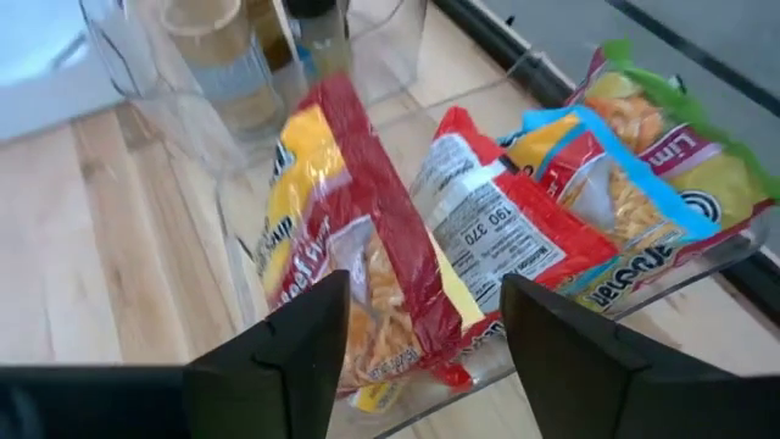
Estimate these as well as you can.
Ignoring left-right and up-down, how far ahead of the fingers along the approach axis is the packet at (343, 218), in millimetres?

43mm

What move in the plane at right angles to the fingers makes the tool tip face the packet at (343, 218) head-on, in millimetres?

Left by 28mm; up by 5mm

